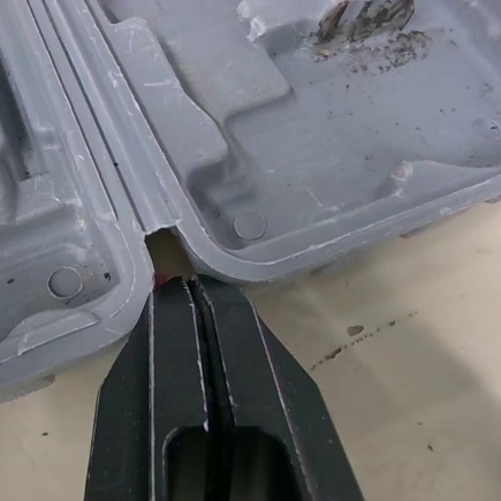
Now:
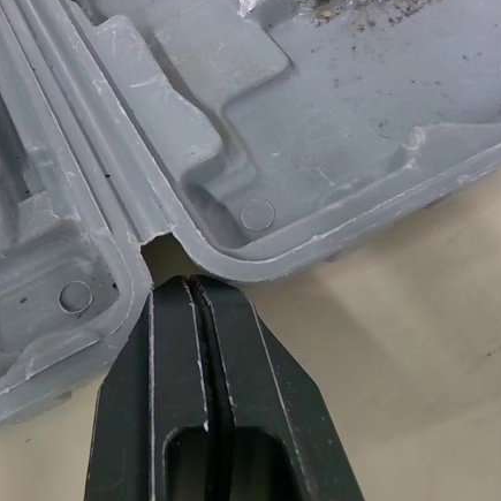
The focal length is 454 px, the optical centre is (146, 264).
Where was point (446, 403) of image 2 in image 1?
hidden
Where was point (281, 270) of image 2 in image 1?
moved
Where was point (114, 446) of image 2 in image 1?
on the gripper
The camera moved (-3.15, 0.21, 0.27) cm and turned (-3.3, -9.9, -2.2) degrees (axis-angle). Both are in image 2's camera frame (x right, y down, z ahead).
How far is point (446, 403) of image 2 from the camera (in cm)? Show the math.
Same point in image 1: hidden, so can't triangulate
Depth ≈ 9.4 cm
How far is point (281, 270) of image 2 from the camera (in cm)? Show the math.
Same point in image 1: it moved, so can't triangulate
Depth ≈ 8.4 cm
